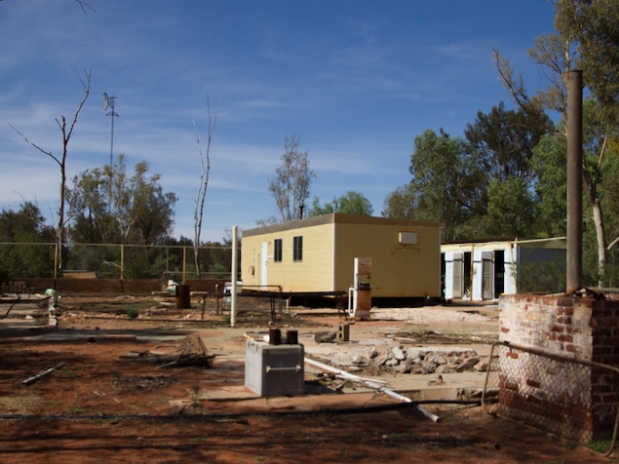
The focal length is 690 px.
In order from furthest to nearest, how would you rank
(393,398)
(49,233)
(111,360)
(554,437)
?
(49,233), (111,360), (393,398), (554,437)

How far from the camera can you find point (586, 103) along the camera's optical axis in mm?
39726

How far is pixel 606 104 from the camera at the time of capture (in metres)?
24.1

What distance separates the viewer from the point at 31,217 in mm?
45648

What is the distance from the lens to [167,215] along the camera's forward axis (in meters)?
52.8

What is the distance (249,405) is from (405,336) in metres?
7.52

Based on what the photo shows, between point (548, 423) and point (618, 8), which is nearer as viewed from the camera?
point (548, 423)

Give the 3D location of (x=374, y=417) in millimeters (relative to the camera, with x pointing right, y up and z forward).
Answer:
(623, -1766, 6605)

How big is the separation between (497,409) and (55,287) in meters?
22.9

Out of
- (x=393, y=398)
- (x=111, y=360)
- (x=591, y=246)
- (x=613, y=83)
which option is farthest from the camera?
(x=591, y=246)

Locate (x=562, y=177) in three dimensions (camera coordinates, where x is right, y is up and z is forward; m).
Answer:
(14.29, 3.05, 38.41)

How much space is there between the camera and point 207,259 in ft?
145

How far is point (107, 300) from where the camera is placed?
24.9 metres

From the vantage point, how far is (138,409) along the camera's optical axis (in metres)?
6.68

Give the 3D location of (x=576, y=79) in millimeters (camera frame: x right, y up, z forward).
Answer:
(2677, 1529, 6801)

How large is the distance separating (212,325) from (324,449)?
1106 cm

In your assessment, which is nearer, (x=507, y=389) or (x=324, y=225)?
(x=507, y=389)

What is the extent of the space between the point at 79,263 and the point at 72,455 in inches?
1455

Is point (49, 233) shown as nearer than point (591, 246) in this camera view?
No

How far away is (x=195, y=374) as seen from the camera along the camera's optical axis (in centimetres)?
882

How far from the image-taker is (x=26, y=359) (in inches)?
395

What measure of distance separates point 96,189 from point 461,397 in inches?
1871

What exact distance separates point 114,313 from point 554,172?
1123 inches
